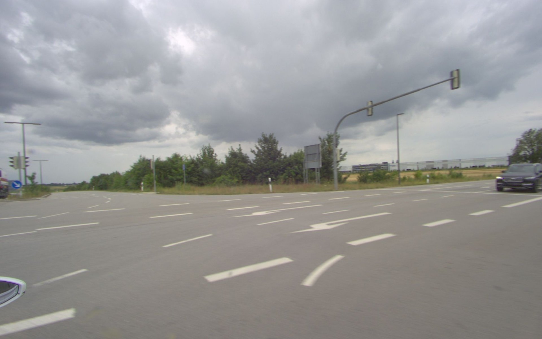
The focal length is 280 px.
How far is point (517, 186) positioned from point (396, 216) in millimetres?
13595

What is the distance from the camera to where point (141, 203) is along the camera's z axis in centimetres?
1431

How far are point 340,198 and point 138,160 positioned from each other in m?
36.5

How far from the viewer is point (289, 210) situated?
10.6 meters

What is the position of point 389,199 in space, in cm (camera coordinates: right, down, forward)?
(622, 122, 1454)

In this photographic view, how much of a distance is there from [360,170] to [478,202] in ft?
69.3

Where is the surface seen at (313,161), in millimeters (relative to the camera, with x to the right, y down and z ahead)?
(3803, -1174, 25123)

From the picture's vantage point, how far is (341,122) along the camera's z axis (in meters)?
21.9

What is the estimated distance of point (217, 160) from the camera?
115 feet

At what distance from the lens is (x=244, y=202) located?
13973 mm

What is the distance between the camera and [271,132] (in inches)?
1427

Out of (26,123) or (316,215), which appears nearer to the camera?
(316,215)

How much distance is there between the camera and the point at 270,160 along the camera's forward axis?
34046 millimetres

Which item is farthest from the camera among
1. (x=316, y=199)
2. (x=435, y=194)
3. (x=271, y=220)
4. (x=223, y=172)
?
(x=223, y=172)

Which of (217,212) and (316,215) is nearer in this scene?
(316,215)

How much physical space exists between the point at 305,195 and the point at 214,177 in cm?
1882

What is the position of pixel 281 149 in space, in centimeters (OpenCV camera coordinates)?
(127, -312, 3597)

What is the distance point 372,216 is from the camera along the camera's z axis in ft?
29.4

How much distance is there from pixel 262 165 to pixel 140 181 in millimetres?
16782

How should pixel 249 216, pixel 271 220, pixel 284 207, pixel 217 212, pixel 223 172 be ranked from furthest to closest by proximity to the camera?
pixel 223 172, pixel 284 207, pixel 217 212, pixel 249 216, pixel 271 220

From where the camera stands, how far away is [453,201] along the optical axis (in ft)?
42.7

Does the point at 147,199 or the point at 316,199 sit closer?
the point at 316,199

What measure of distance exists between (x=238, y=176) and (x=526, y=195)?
2571cm
